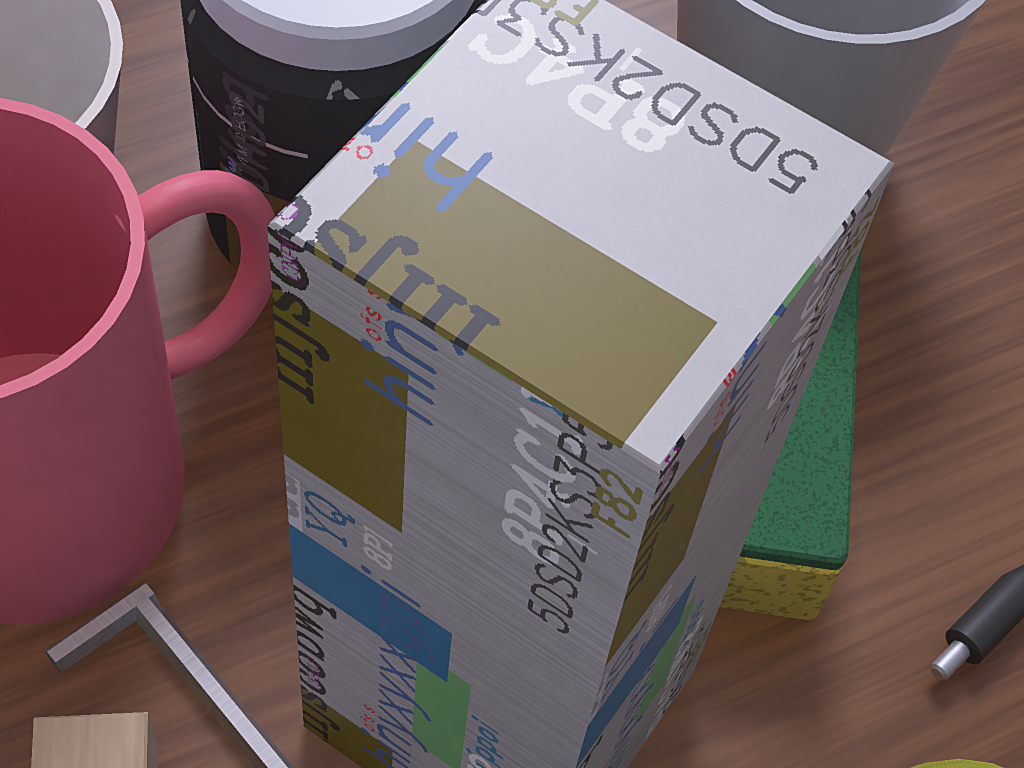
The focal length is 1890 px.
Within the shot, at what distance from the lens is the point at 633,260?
28.9cm

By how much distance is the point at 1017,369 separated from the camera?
1.779ft

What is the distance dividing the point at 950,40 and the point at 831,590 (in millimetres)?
147

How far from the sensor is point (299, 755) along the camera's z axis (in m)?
0.469

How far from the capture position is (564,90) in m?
0.305

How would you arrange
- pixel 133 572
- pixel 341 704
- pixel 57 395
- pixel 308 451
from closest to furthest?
pixel 308 451, pixel 57 395, pixel 341 704, pixel 133 572

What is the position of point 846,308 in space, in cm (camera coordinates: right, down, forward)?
(8.9, -2.0, 50.3)

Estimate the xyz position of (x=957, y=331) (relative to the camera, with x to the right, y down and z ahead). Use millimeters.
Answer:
(129, -15, 547)

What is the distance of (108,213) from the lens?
441 mm

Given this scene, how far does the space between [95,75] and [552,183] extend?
0.820ft

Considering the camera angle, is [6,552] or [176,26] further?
[176,26]

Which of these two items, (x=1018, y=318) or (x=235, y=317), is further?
(x=1018, y=318)

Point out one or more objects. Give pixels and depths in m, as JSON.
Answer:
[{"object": "box", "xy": [544, 381], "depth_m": 0.276}, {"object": "plug", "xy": [983, 624], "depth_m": 0.487}]

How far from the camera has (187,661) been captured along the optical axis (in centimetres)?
47.3

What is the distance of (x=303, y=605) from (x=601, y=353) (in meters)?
0.148

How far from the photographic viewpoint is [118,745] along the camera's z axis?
44.0 centimetres

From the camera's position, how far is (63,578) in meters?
0.465

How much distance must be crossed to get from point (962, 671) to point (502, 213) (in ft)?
0.836
